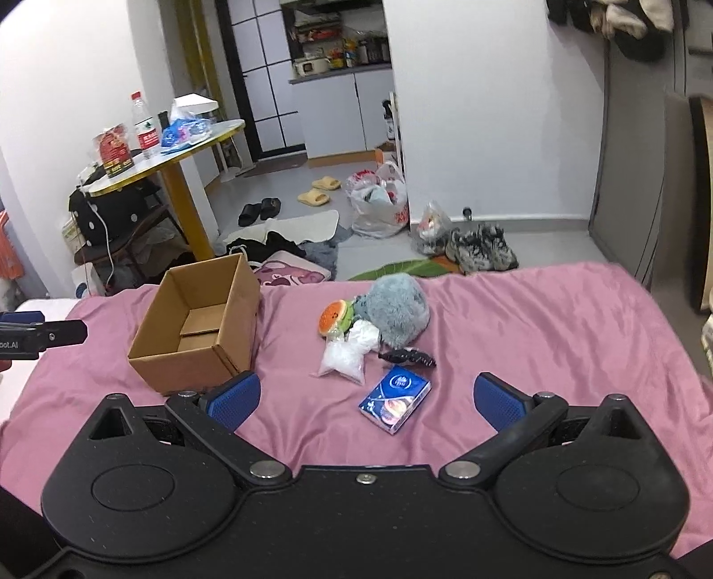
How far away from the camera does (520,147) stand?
119.1 centimetres

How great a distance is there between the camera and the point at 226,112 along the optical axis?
2644 millimetres

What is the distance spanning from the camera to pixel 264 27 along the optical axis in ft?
6.998

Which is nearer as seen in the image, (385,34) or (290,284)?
(290,284)

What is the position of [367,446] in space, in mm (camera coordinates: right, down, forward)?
(2, 167, 338)

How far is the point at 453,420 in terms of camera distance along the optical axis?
34.4 cm

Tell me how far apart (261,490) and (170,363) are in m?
0.395

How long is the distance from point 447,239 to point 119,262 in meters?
1.406

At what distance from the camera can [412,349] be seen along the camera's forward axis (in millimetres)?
397

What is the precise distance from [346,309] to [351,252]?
105.0 cm

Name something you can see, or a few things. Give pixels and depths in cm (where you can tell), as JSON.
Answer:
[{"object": "grey fluffy plush", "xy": [396, 307], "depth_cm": 41.6}, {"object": "pink bedsheet", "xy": [534, 321], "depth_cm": 42.8}, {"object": "crumpled clear plastic bag", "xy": [345, 358]}, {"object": "little burger plush", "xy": [334, 317], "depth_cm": 46.9}, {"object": "blue packet", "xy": [395, 403], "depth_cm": 35.8}]

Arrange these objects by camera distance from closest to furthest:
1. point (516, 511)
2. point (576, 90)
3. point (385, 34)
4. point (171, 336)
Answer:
point (516, 511) → point (171, 336) → point (576, 90) → point (385, 34)

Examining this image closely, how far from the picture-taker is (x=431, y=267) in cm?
131.9

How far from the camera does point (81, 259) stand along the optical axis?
42.42 inches

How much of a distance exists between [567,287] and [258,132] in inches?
123.31

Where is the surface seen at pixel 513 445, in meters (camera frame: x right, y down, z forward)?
(0.033, 0.034, 0.064)

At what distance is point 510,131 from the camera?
1158 millimetres

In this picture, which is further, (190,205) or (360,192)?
(360,192)
